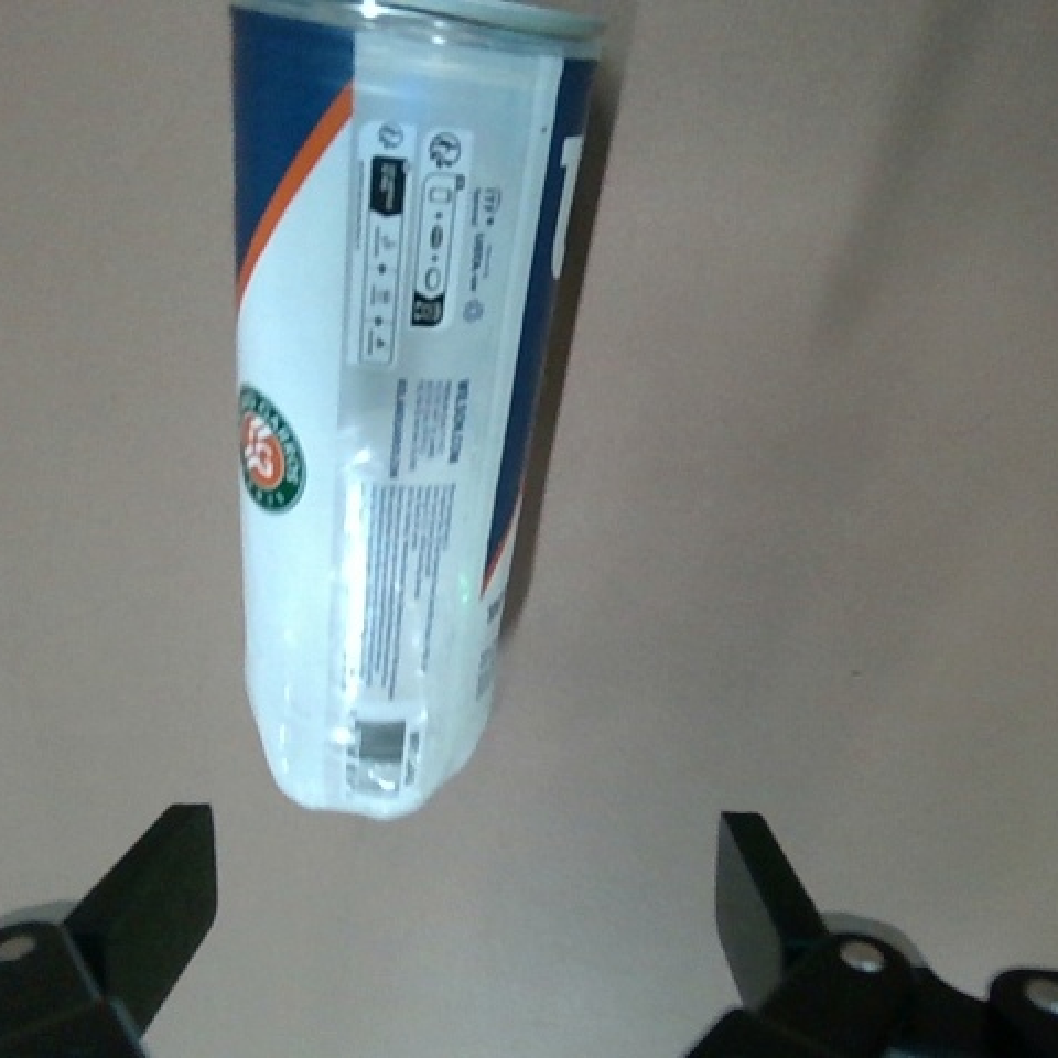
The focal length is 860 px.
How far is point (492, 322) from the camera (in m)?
0.174
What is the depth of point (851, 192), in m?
0.214
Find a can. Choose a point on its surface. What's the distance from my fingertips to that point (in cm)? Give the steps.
Where the fingertips would meet: at (466, 861), depth ≈ 16.4 cm
Can: at (408, 133), depth ≈ 14.9 cm
Ahead = object depth - fingertip depth = 14.9 - 16.4 = -1.5 cm
Right of the fingertips ≈ -0.9 cm
Down from the fingertips ≈ -13.3 cm
Straight-line distance = √(ahead² + right² + down²) = √((-1.5)² + (-0.9)² + (-13.3)²) = 13.4 cm
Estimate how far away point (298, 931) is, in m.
0.404
